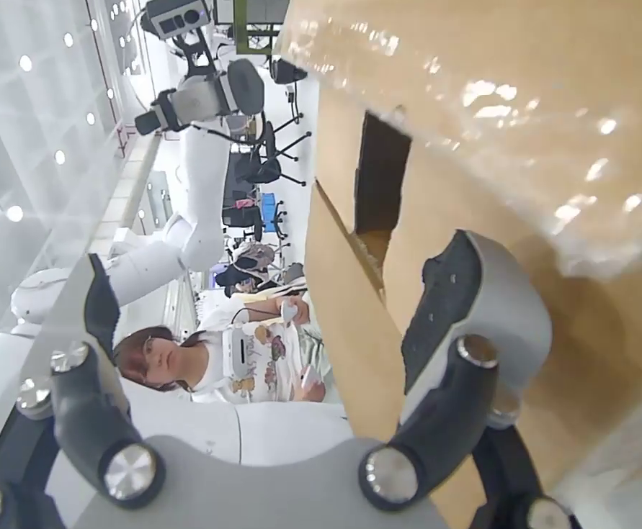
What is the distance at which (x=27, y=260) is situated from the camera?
441.5cm

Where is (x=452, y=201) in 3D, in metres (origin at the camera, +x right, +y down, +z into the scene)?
(0.050, -0.025, 0.139)

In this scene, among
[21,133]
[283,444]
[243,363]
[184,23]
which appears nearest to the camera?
[184,23]

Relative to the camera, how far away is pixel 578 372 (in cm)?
9.9

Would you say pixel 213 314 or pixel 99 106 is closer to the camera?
pixel 213 314

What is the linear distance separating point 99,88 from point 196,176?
7004 mm

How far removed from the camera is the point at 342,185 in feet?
0.89

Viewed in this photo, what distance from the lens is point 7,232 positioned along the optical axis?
4.08 metres

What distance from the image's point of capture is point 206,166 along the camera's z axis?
0.54 m

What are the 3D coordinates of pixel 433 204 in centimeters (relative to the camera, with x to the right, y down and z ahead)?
(4.7, -2.6, 15.3)

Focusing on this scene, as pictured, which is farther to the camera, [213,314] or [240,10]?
[240,10]

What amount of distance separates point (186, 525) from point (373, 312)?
19.2 centimetres

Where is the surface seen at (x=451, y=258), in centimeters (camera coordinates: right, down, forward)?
(3.5, -0.2, 9.9)

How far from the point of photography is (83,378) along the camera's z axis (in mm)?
69

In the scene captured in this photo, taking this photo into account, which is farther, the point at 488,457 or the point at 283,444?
the point at 283,444

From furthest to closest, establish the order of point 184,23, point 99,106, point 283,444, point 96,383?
point 99,106 → point 283,444 → point 184,23 → point 96,383

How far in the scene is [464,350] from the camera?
77 millimetres

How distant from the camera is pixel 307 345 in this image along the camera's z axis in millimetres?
1119

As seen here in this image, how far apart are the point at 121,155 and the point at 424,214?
7.54 metres

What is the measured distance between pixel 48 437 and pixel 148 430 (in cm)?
42.2

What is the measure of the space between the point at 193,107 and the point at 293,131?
3.47m

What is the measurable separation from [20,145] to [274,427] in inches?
229.83

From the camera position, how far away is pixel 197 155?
52.2 cm
